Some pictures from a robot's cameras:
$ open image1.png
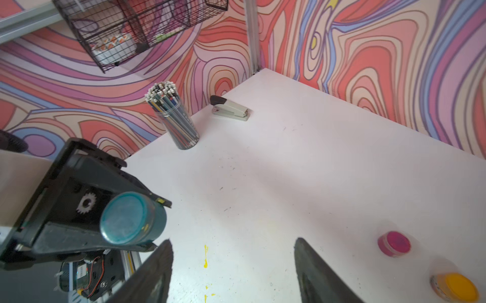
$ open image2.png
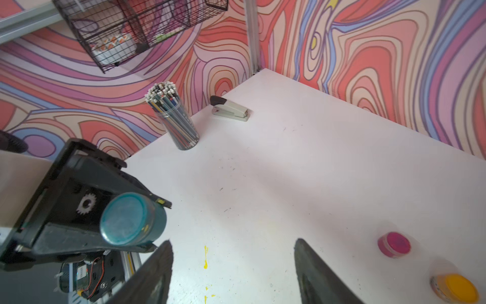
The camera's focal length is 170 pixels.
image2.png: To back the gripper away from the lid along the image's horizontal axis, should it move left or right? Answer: right
